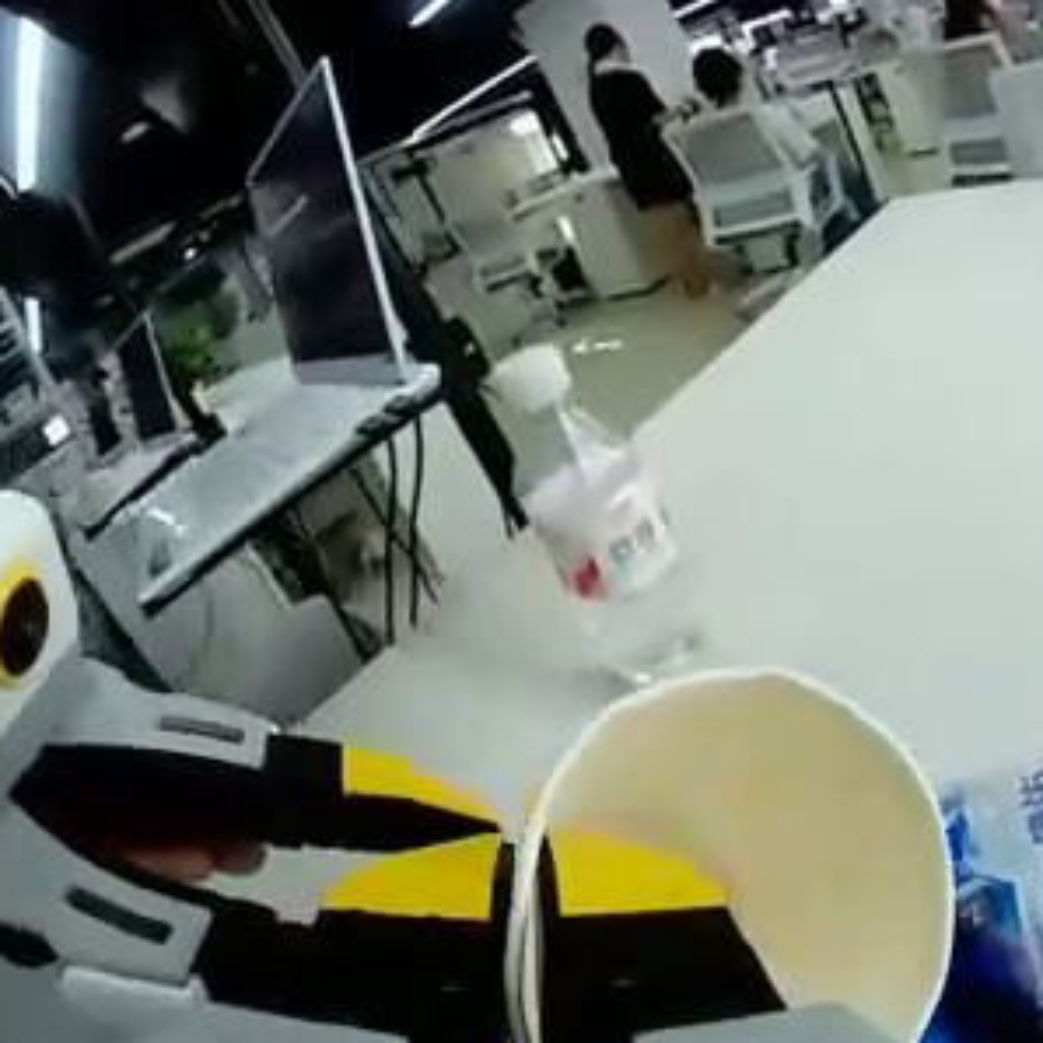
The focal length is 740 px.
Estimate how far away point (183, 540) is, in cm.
49.4
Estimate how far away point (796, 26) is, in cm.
275.1
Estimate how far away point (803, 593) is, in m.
0.365
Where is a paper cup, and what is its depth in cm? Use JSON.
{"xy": [761, 778], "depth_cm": 10.6}
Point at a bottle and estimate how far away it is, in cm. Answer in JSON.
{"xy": [589, 498], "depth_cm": 31.3}
